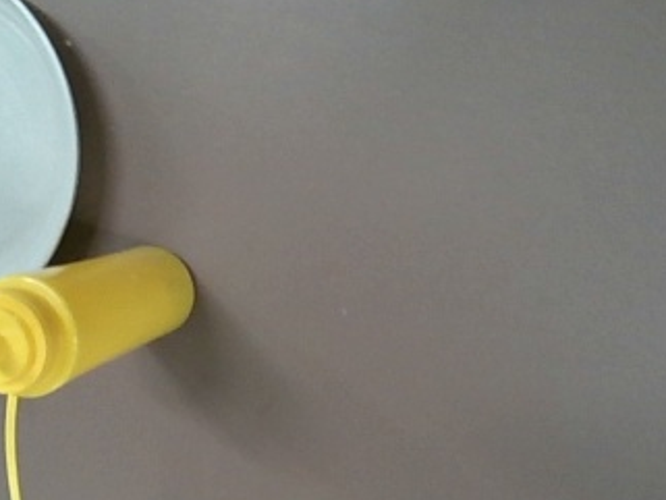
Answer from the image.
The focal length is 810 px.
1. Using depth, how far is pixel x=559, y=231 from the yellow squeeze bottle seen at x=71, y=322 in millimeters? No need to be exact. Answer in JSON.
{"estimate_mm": 221}
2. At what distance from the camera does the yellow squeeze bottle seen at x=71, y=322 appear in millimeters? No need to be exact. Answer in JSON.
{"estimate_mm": 282}
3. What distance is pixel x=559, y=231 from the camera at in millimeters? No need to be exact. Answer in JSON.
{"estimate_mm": 381}
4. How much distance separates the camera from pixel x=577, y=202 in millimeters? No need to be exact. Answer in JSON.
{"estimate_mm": 379}
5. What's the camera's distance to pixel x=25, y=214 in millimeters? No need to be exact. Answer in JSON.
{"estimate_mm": 424}
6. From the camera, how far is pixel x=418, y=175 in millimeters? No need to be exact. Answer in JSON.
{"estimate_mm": 391}
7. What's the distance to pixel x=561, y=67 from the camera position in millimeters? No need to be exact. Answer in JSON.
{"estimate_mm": 377}
